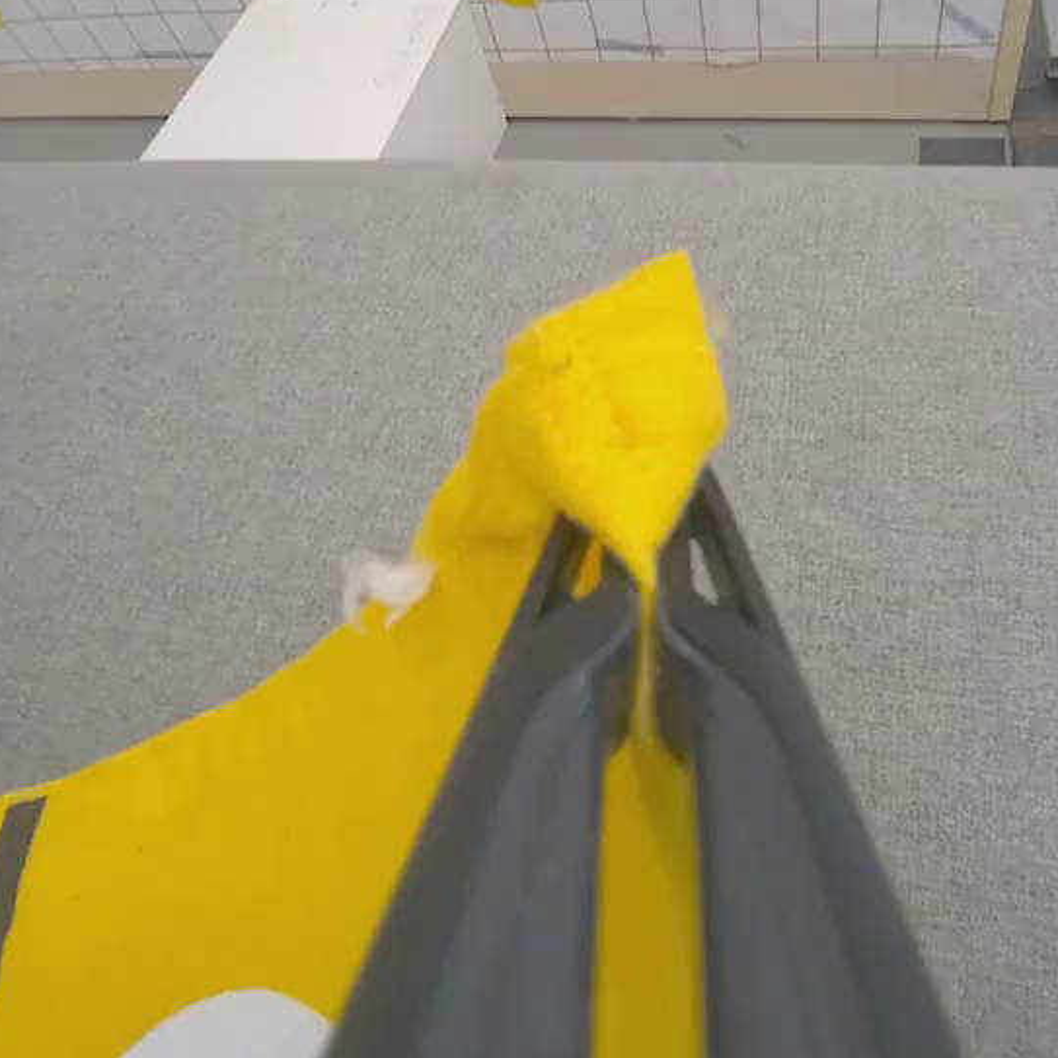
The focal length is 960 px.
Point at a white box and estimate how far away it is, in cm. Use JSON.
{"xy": [328, 80], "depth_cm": 80.8}
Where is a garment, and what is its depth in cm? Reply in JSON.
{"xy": [143, 895], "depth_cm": 20.2}
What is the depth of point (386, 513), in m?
0.269
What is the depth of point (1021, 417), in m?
0.259
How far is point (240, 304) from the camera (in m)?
0.335
